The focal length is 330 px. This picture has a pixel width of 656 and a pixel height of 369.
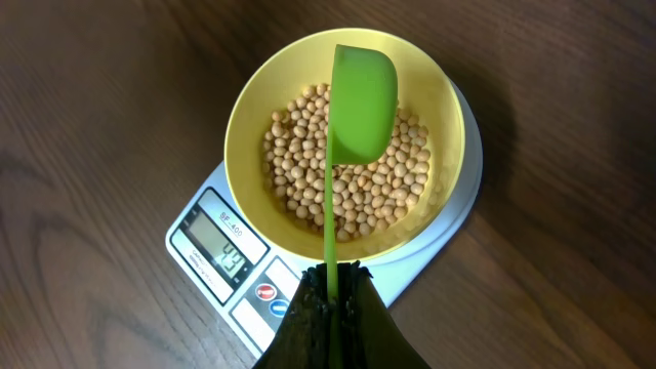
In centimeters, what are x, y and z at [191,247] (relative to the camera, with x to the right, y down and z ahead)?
(-9.9, 4.8, 24.6)

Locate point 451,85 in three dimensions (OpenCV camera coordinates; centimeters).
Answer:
(5.8, -4.4, 15.2)

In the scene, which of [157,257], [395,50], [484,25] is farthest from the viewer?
[157,257]

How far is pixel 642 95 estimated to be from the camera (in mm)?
211

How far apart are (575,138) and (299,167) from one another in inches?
7.12

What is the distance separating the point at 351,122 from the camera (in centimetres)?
12.1

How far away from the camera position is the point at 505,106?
0.229 meters

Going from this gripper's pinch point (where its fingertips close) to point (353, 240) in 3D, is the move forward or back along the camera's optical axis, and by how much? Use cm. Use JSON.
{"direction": "forward", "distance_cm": 8.9}

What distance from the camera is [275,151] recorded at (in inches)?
7.76

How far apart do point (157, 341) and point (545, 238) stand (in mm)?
289

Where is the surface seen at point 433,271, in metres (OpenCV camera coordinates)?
(0.072, 0.059, 0.220)

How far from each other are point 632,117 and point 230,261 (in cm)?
28.2

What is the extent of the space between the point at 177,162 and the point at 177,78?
80 millimetres

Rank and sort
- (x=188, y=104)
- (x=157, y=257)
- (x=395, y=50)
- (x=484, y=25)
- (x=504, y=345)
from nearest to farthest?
1. (x=395, y=50)
2. (x=504, y=345)
3. (x=484, y=25)
4. (x=157, y=257)
5. (x=188, y=104)

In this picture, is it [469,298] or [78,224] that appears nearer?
[469,298]

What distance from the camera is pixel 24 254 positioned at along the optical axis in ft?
0.998

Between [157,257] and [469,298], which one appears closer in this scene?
[469,298]

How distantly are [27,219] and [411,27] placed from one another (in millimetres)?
386

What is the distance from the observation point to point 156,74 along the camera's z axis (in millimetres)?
307

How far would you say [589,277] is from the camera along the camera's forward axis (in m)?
0.199

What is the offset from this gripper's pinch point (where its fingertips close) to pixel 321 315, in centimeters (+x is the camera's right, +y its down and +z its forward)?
(-0.1, -0.5, -2.1)

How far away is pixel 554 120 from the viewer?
0.723 feet

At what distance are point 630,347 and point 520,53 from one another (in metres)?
0.195

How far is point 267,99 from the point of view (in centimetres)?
19.1

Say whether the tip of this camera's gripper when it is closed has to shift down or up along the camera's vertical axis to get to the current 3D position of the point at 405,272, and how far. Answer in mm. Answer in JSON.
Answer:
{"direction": "down", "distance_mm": 19}

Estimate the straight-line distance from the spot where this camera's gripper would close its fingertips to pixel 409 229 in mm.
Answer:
83

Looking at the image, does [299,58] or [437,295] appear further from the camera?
[437,295]
